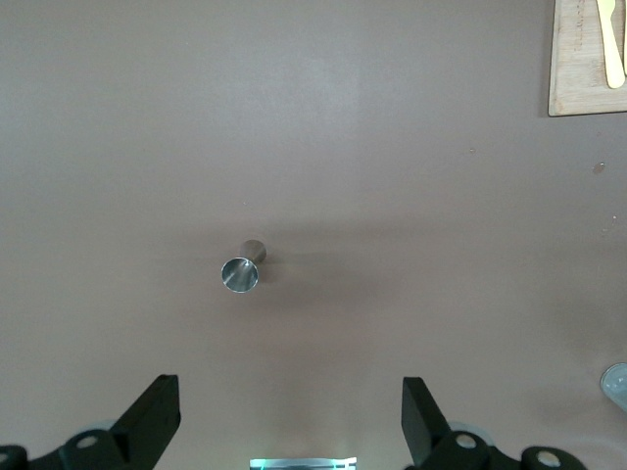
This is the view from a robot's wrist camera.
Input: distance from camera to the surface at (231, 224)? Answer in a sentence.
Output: Measured from the camera, the surface at (231, 224) is 0.592 meters away.
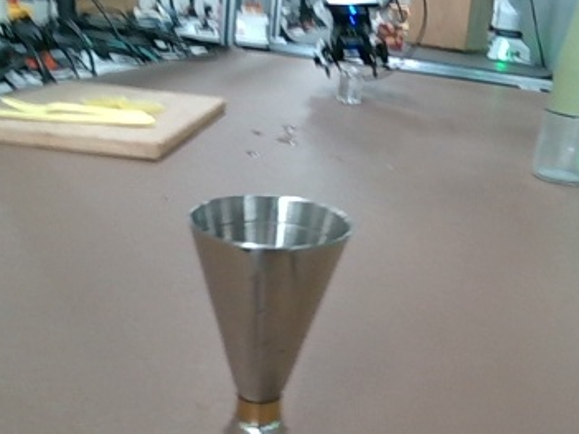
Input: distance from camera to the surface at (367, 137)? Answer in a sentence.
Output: Measured from the camera, the surface at (367, 137) is 0.911 meters away.
